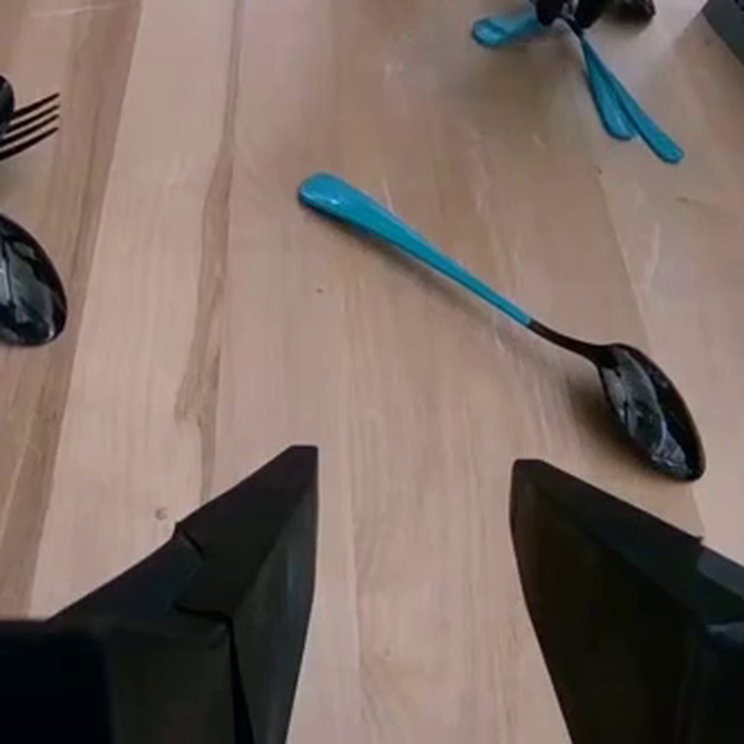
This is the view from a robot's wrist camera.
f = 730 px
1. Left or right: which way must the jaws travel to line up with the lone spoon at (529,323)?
Right.
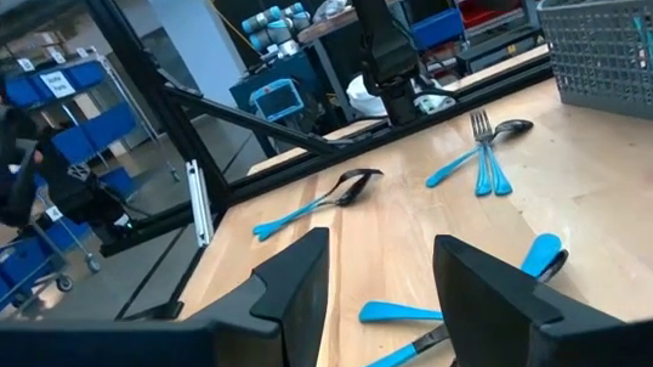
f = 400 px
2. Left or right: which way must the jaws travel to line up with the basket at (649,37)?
Right.
